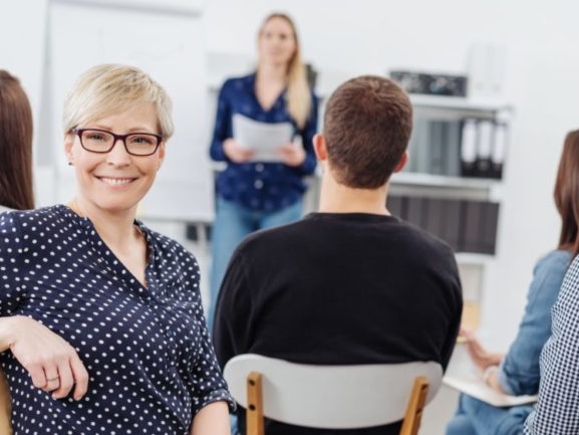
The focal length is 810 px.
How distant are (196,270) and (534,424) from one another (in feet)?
2.36

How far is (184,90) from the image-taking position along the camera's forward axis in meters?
4.04

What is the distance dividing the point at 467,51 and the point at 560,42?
0.50 meters

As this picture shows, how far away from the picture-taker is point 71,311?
128 cm

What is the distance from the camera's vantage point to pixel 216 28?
4.44 meters

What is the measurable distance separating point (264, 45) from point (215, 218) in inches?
33.9

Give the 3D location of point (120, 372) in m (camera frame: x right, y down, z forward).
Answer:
(-0.27, 0.25, 1.30)

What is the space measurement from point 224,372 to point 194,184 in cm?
242

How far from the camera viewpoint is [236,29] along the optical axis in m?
4.44

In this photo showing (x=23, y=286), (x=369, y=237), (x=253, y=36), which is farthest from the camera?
(x=253, y=36)

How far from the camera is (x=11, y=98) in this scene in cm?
191

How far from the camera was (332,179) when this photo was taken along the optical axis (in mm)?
1963

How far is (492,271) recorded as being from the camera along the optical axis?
4514 millimetres

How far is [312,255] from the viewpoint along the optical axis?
1836 millimetres

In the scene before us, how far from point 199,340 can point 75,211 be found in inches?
12.7

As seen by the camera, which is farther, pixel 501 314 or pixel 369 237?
pixel 501 314

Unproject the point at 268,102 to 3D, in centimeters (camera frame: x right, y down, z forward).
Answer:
(-10, -54, 379)

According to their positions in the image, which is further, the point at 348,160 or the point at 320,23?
the point at 320,23

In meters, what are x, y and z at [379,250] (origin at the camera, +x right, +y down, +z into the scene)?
(0.21, 0.08, 1.85)

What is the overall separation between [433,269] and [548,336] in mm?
403

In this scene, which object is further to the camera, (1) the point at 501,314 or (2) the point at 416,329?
(1) the point at 501,314

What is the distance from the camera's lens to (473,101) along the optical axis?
4195 millimetres

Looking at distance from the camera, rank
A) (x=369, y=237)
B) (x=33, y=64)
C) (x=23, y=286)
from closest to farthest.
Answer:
(x=23, y=286), (x=369, y=237), (x=33, y=64)
